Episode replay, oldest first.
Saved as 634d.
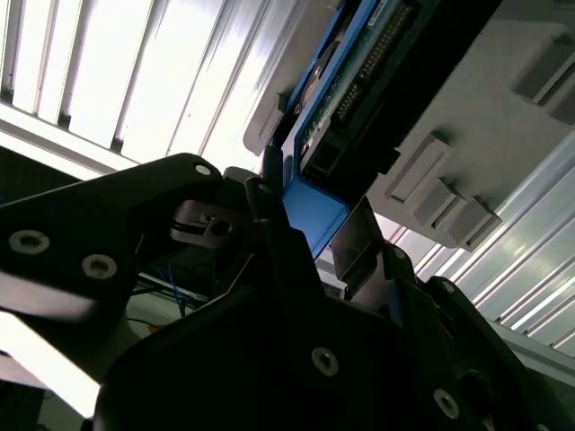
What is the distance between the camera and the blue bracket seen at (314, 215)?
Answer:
It's roughly 119 mm from the lens.
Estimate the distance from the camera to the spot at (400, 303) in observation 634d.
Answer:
Looks like 91 mm.
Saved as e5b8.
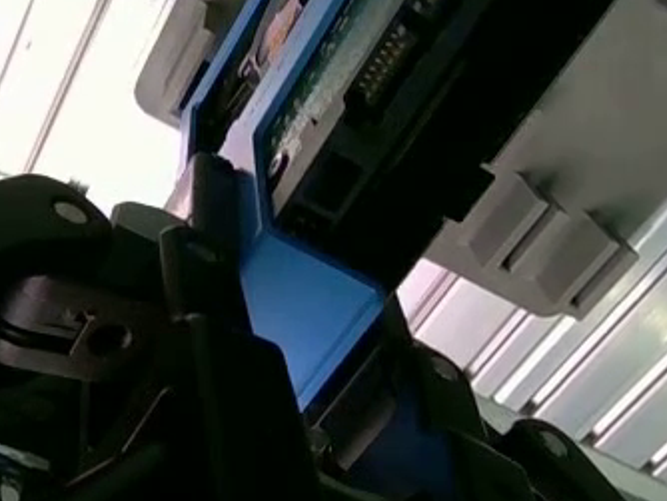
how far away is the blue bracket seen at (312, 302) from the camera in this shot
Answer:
The depth is 130 mm.
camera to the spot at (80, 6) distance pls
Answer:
284 mm from the camera.
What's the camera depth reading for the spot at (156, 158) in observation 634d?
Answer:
277 mm, roughly.
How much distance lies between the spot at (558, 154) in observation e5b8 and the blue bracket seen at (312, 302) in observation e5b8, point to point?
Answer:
roughly 220 mm
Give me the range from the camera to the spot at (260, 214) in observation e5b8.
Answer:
The spot at (260, 214) in observation e5b8 sits about 129 mm away.
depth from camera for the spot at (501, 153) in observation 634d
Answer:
Its depth is about 265 mm.
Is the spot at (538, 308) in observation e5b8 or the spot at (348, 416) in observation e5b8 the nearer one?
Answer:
The spot at (348, 416) in observation e5b8 is the nearer one.
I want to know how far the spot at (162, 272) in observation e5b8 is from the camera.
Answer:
109 mm, roughly.
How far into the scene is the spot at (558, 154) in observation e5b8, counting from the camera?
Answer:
It's 326 mm away.
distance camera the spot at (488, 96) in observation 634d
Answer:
242 mm or so.
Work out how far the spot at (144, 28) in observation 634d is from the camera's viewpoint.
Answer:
Around 230 mm.
